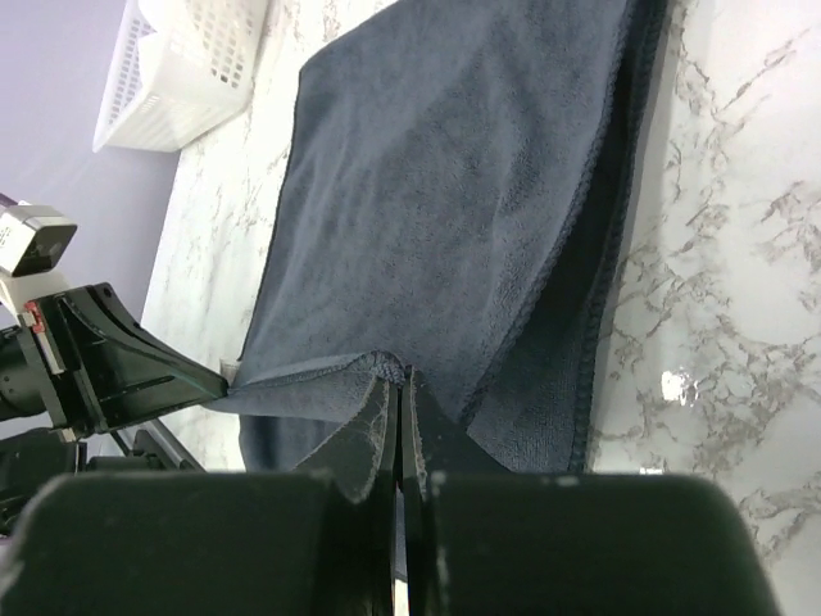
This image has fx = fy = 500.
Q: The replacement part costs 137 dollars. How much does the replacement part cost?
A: It costs 137 dollars.
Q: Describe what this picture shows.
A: Two robot grippers are handling a dark blue-grey towel on a white marble-patterned surface, with a white basket at the top left.
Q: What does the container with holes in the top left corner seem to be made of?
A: It seems to be made of plastic.
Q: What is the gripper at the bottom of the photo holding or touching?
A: The edge of a towel
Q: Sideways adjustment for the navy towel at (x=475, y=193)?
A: Right: 37 millimetres.
